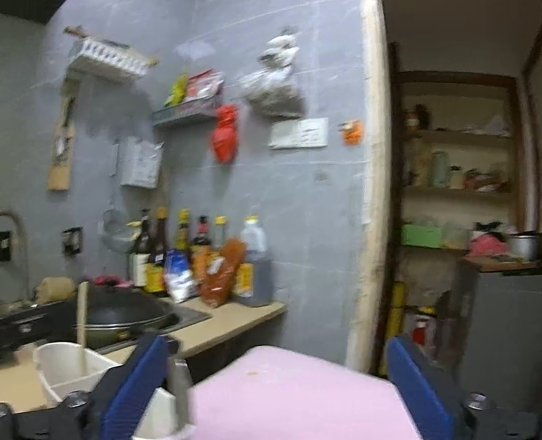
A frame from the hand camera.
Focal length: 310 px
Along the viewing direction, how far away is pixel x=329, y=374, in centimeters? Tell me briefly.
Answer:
Pixel x=329, y=374 appears at a camera distance of 44.8 cm.
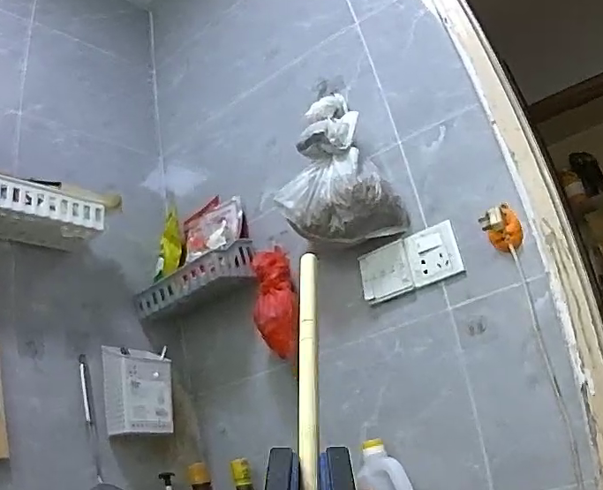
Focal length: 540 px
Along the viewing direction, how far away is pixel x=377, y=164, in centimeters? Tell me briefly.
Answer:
Pixel x=377, y=164 appears at a camera distance of 93.5 cm.
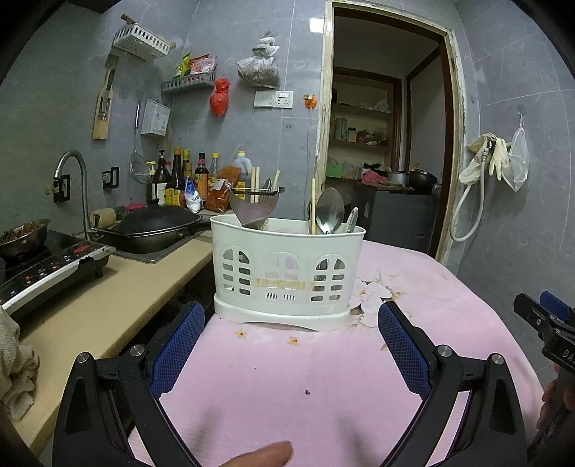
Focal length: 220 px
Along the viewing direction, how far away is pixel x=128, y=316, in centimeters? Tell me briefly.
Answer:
Pixel x=128, y=316 appears at a camera distance of 23.2 cm.
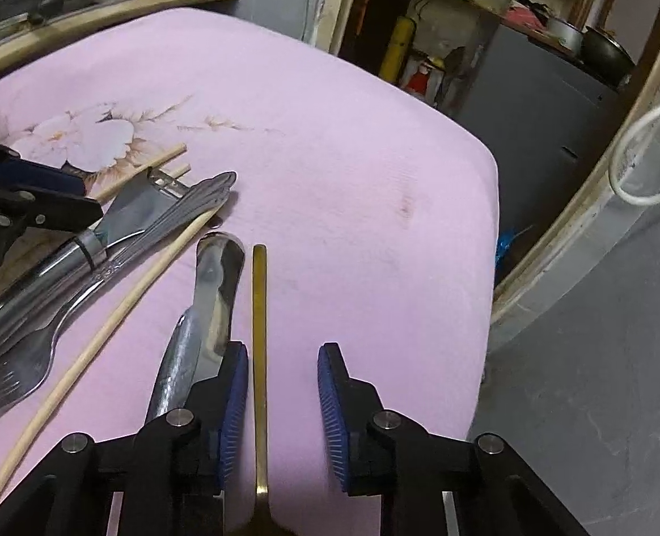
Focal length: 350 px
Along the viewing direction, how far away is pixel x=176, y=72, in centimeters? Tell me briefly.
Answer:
Pixel x=176, y=72 appears at a camera distance of 24.7 cm.
